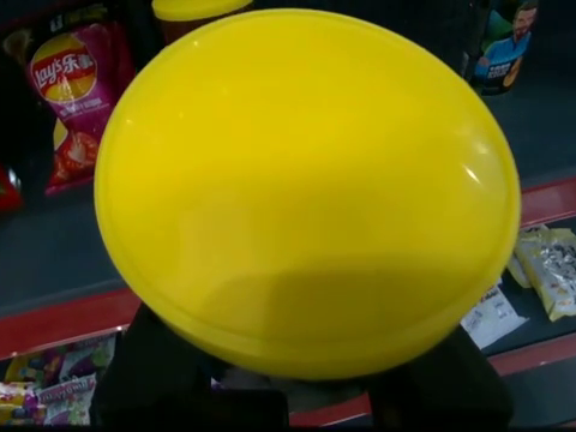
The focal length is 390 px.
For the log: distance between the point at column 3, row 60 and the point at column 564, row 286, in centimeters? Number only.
97.5

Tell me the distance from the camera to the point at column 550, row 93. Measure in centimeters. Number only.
49.6

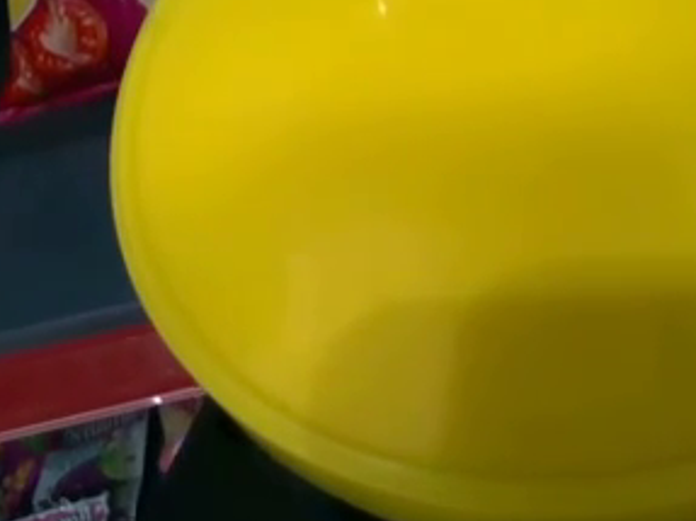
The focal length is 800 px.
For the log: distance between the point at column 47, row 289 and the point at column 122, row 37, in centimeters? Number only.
15.3

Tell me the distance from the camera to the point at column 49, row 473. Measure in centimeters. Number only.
78.5

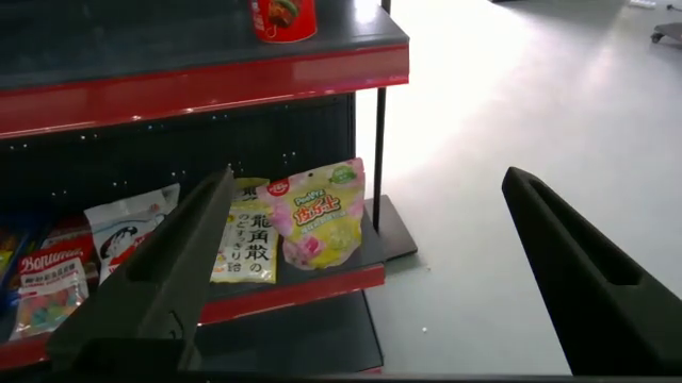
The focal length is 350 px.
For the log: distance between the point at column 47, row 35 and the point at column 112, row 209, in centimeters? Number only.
37.8

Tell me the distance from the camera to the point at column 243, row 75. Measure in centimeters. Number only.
32.8

